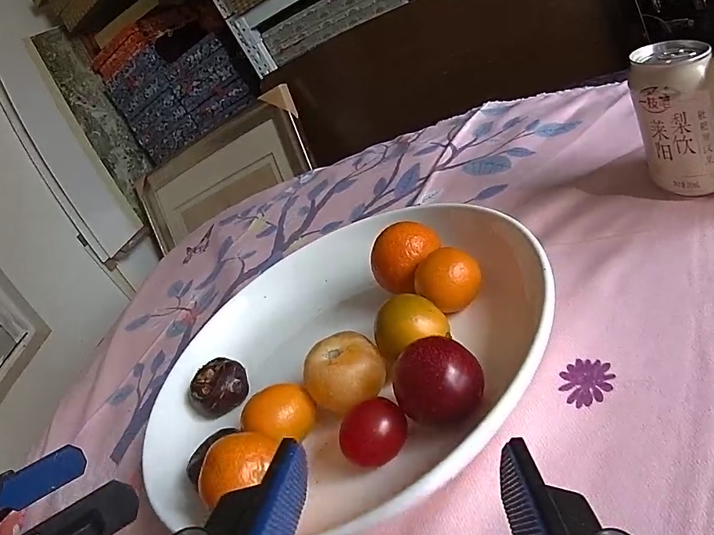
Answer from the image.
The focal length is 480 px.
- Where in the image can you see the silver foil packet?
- not found
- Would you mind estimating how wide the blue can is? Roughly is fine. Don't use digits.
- blue can not found
